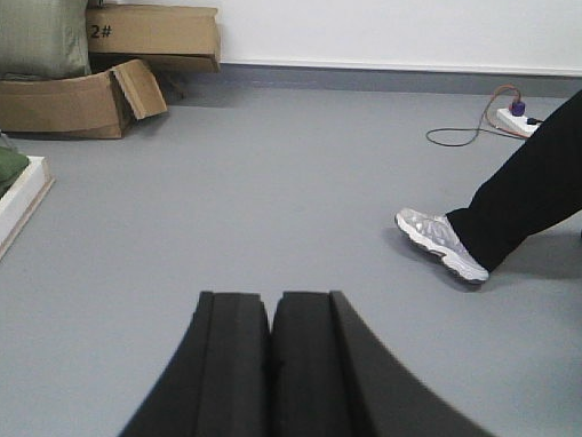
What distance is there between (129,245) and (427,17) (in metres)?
1.57

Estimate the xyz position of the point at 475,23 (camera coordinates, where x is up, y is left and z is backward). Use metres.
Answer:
(0.815, -0.766, -2.367)

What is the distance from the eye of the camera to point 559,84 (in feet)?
8.20

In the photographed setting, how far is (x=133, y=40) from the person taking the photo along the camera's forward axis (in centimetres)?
211.8

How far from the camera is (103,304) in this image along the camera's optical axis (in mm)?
1378

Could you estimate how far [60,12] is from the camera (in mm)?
1858

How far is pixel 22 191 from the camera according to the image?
163.0cm

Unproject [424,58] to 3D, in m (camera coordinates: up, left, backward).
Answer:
(0.697, -0.583, -2.472)

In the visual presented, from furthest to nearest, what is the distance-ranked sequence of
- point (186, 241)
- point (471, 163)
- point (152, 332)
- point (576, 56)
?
point (576, 56), point (471, 163), point (186, 241), point (152, 332)

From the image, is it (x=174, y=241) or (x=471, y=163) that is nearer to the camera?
(x=174, y=241)

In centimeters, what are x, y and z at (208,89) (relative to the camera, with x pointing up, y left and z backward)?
(57.5, 36.7, -249.7)

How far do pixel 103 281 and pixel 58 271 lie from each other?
129 mm

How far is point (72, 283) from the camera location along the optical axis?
1.44 meters

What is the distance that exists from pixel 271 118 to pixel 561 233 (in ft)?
3.71

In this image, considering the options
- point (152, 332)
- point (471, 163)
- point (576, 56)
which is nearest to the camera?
point (152, 332)

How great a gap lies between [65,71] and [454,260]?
138.7 cm

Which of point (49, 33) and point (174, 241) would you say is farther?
point (49, 33)

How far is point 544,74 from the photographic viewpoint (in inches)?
97.28

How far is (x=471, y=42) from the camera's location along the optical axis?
2.42m

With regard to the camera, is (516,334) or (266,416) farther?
(516,334)

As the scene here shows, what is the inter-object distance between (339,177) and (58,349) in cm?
103.5

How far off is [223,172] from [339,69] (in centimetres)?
88.1

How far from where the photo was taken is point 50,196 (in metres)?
1.75
